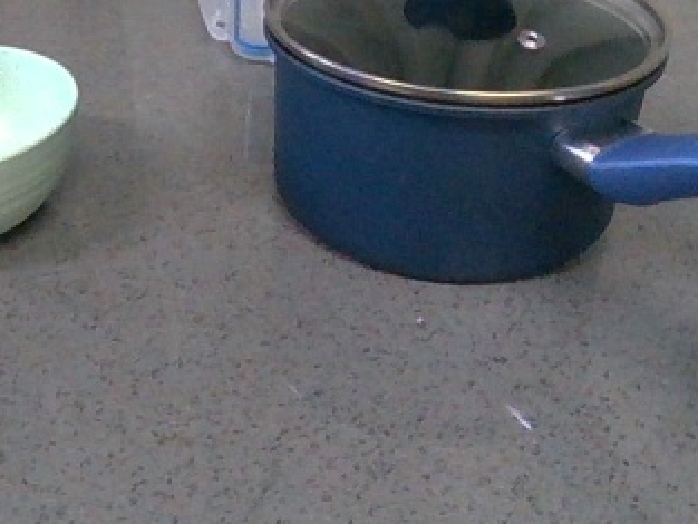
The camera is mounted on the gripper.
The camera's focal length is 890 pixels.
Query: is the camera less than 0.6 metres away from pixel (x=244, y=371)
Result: Yep
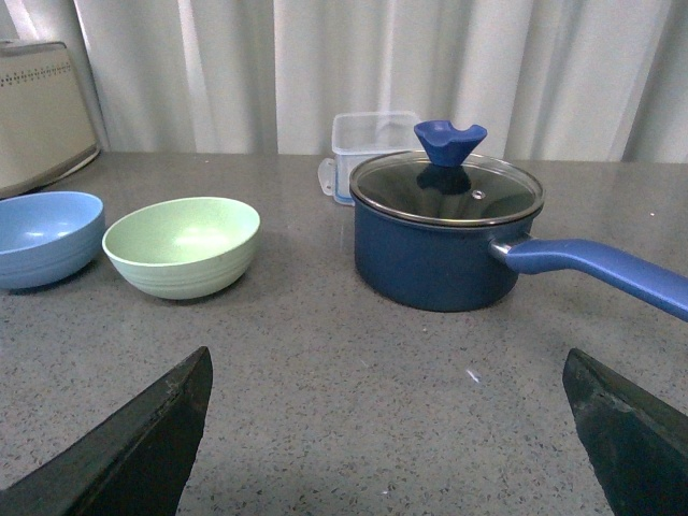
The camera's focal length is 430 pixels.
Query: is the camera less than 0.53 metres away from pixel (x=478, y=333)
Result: Yep
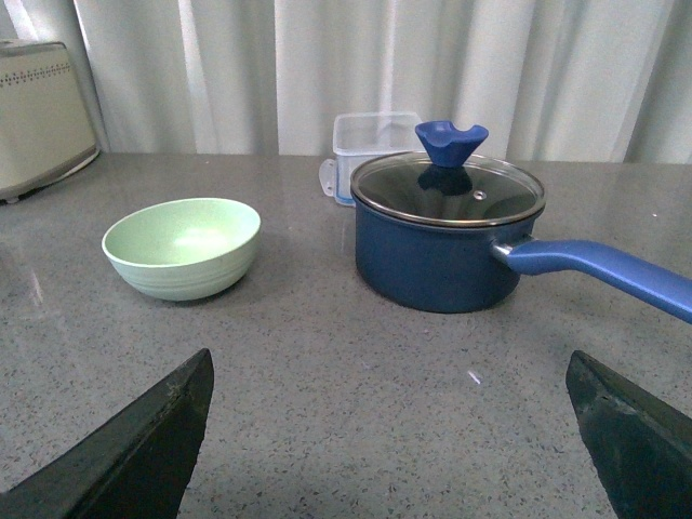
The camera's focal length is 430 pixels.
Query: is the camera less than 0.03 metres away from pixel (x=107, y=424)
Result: Nope
